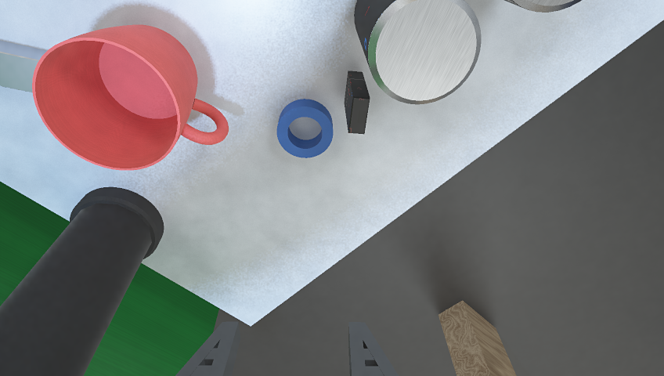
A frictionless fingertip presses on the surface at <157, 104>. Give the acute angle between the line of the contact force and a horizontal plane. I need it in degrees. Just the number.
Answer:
90
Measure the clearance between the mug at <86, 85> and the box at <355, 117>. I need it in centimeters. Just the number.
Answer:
10
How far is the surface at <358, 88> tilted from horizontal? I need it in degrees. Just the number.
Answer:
90
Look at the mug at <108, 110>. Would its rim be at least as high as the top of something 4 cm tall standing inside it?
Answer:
Yes.
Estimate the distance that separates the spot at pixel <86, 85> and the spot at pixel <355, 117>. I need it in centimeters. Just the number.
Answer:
22
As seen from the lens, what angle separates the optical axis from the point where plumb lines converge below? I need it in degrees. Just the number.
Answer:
33
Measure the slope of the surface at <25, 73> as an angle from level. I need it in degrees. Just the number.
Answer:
0
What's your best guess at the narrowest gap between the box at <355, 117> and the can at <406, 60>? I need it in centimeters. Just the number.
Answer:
2
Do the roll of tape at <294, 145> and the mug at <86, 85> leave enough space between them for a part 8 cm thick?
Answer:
No.
